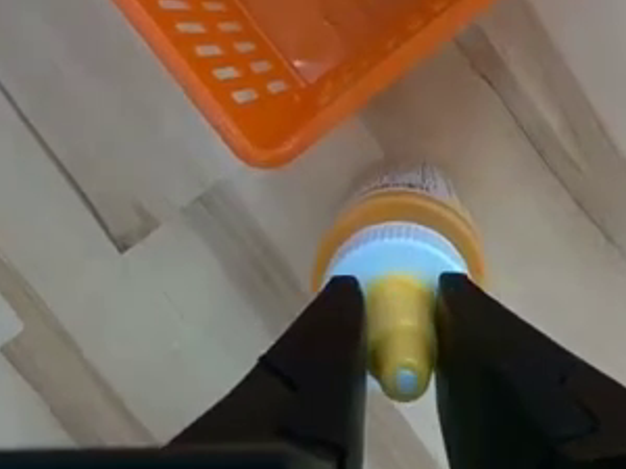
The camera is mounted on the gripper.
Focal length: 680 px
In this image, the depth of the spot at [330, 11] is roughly 20 centimeters.
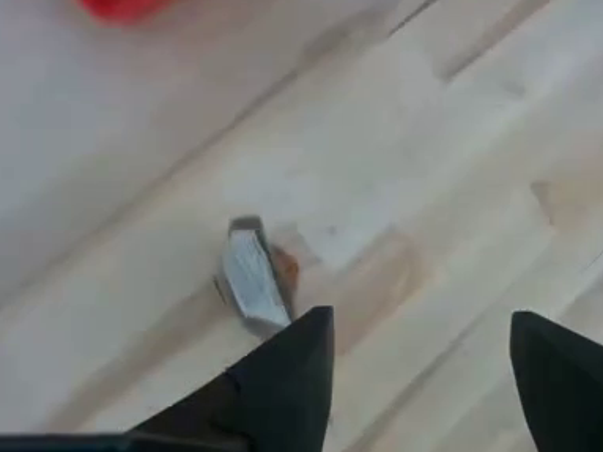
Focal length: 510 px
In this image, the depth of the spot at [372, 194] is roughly 31 centimeters.
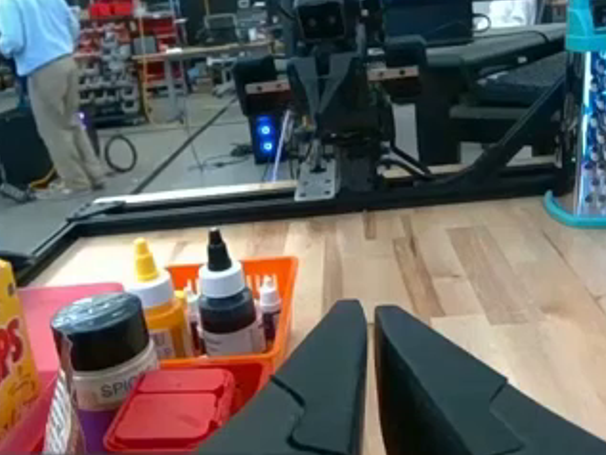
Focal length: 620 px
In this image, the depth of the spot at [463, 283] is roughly 50 centimeters.
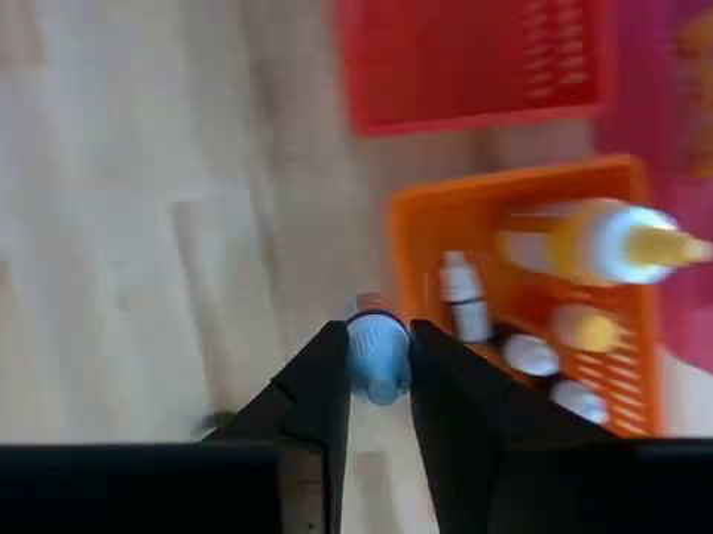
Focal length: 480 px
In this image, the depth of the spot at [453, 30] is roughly 25 centimeters.
